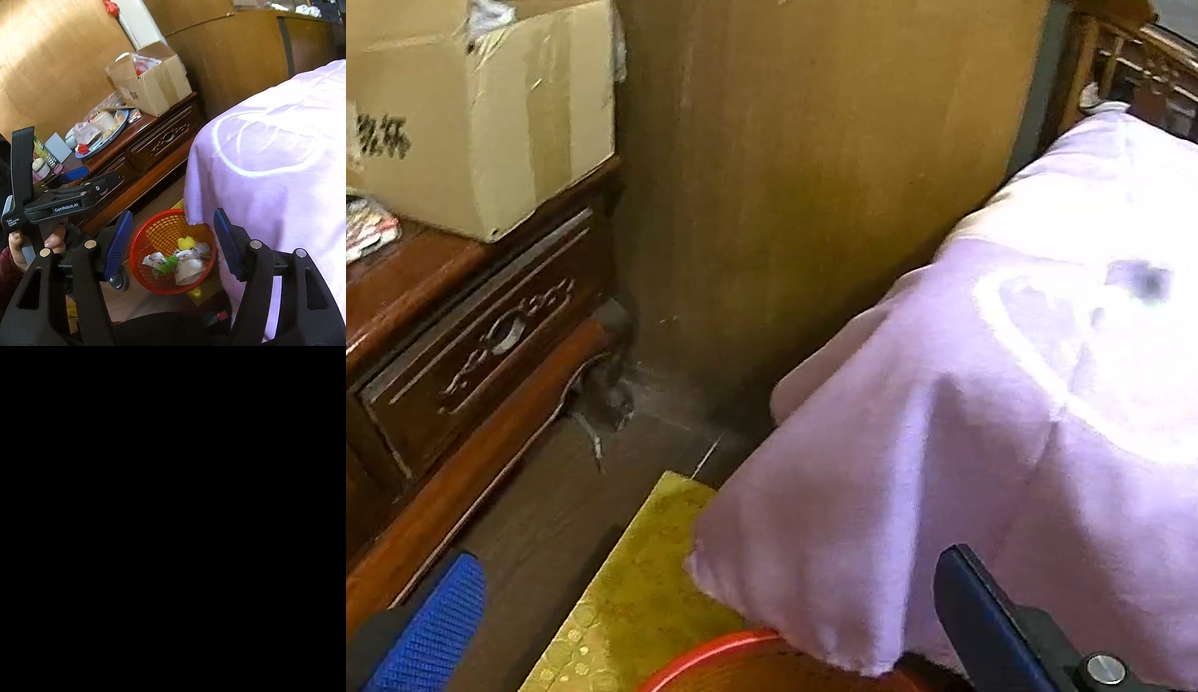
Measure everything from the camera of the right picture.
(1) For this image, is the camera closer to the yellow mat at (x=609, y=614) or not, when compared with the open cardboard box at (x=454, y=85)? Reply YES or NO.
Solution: NO
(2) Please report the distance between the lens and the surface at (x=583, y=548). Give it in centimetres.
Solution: The camera is 66.2 cm from the surface at (x=583, y=548).
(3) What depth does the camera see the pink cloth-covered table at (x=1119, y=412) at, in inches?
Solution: Maybe 8.4 in.
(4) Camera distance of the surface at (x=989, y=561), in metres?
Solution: Maybe 0.237 m.
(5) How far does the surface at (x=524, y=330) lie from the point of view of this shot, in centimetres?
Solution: I'd say 52.6 cm.
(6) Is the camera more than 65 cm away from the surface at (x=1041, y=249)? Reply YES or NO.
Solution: NO
